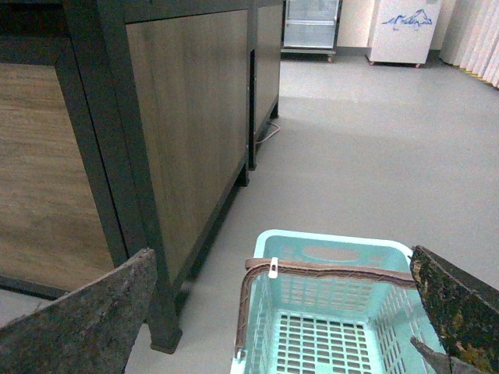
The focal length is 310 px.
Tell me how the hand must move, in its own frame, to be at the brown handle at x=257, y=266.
right: 0.2 centimetres / down: 21.5 centimetres / forward: 22.1 centimetres

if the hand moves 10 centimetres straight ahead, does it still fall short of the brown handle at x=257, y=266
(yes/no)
yes

